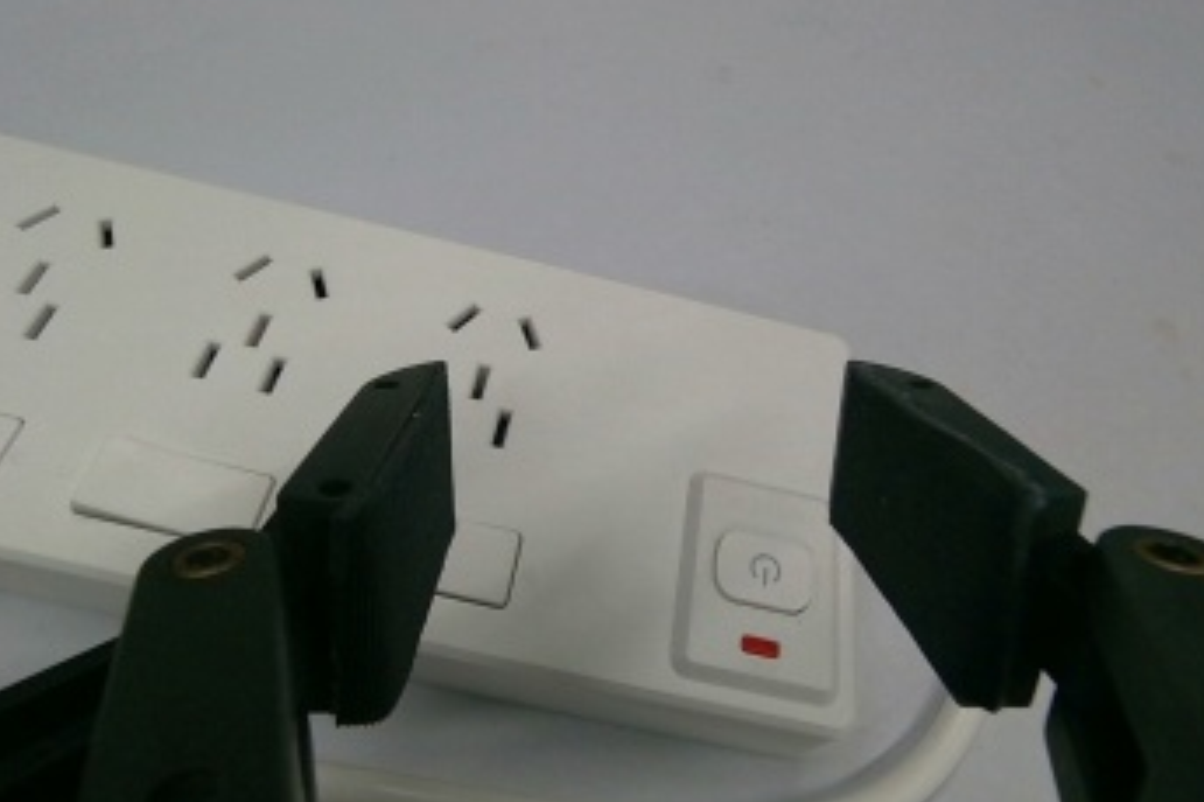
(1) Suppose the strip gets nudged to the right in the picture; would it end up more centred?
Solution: Yes.
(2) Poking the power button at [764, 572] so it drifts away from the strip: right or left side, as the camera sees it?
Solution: Left.
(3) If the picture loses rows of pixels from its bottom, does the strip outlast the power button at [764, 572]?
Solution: Yes.
